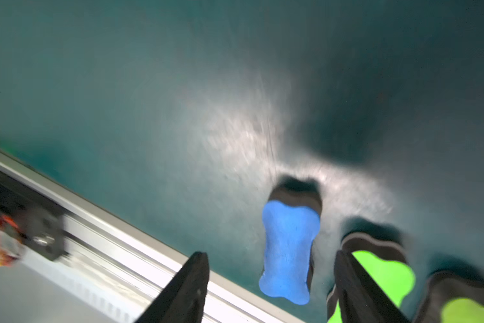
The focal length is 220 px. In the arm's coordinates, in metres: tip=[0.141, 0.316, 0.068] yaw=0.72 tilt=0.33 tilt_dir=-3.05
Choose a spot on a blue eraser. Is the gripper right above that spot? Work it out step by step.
Blue eraser: pixel (290, 224)
Going straight down, the gripper lands at: (289, 216)
Gap right in the picture ~ 0.000 m
Gap up in the picture ~ -0.006 m
Picture right, in the arm's axes = (cos(yaw), sin(yaw)) = (cos(0.72), sin(0.72)) = (0.752, 0.659)
Picture up, in the arm's axes = (-sin(yaw), cos(yaw)) = (-0.659, 0.752)
Move = gap right * picture right + gap up * picture up = 0.000 * (0.752, 0.659) + (-0.006) * (-0.659, 0.752) = (0.004, -0.005) m
Goal = tip + move = (0.141, 0.316) + (0.004, -0.005) = (0.145, 0.311) m
Distance to move = sqrt(0.004**2 + (-0.005)**2) = 0.006 m
Lined up (within 0.02 m)? 0.006 < 0.02, so yes
